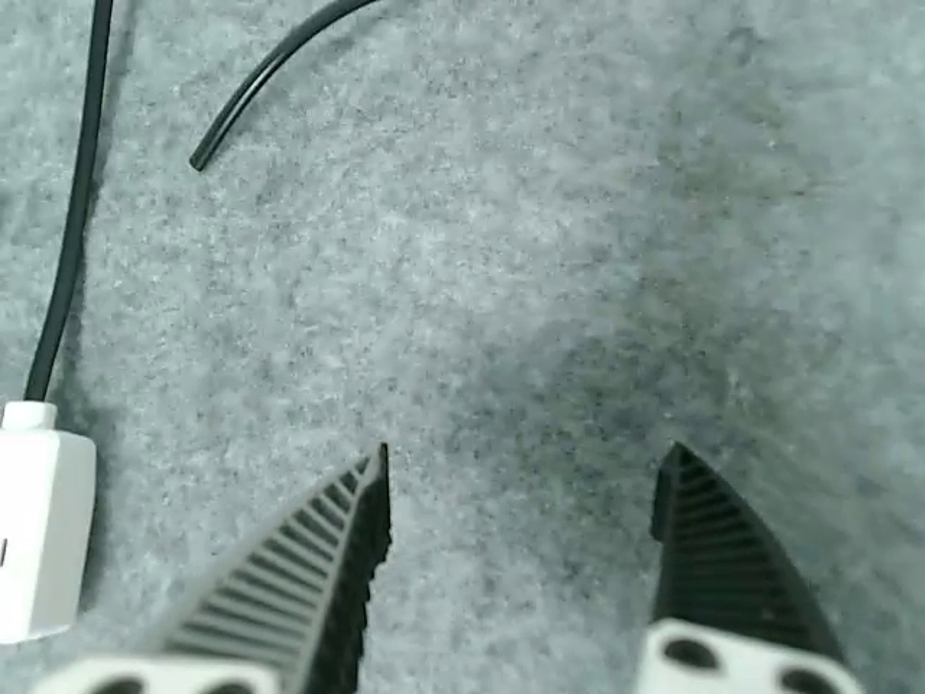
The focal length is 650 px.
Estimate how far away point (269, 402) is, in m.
0.169
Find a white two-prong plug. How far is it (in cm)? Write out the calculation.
Position in the image: (46, 463)
Edges: (47, 404), (47, 635)
Span in the image = 635 - 404 = 231 px
Real span ≈ 5.5 cm
Distance from the camera = focal length * real span / span in the image = 650 * 5.5 / 231 = 15.5 cm
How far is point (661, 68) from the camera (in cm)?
17.1
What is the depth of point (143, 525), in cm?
16.9
